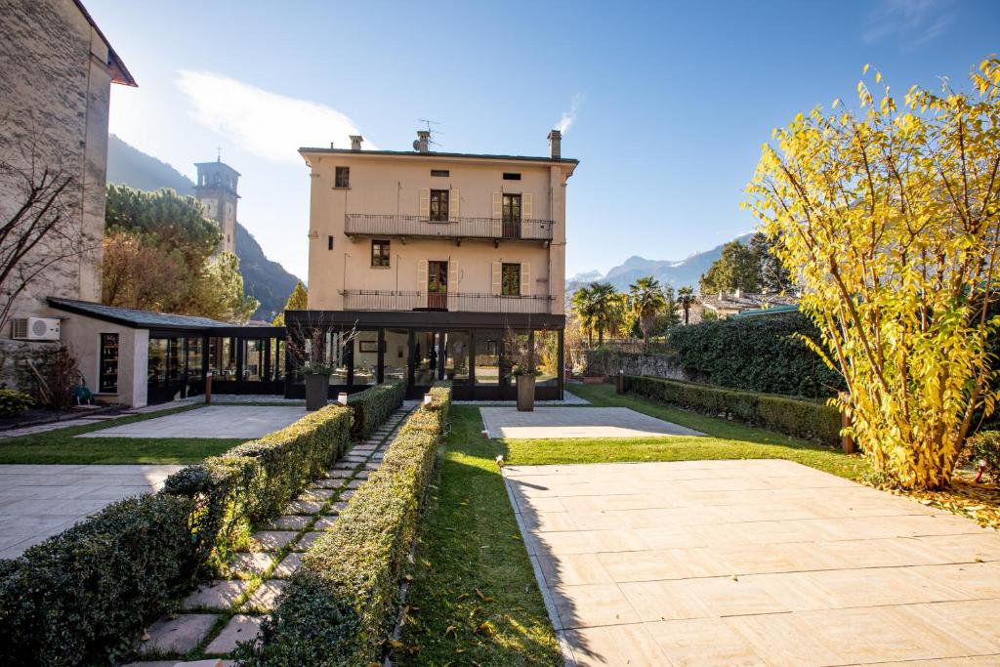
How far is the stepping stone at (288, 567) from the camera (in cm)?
378.5
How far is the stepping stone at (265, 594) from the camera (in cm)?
331.2
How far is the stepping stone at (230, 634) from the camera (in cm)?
290.2
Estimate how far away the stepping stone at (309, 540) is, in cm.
426.8
